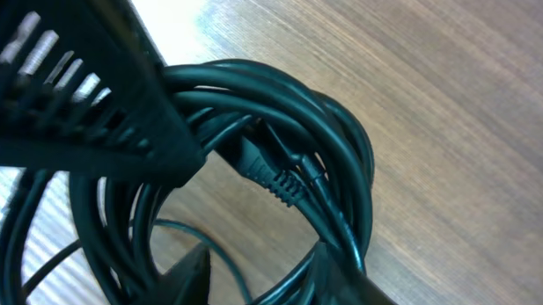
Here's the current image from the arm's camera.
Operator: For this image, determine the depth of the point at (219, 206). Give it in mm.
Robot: 238 mm.
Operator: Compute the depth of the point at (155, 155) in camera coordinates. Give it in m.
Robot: It's roughly 0.078 m from the lens.
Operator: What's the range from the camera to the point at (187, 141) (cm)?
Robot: Estimated at 7.9 cm.
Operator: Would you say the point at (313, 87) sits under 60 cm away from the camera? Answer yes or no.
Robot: Yes.
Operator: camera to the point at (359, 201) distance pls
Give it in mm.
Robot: Close to 98 mm.
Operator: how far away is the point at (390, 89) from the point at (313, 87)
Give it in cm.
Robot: Around 7.3 cm, point to point.
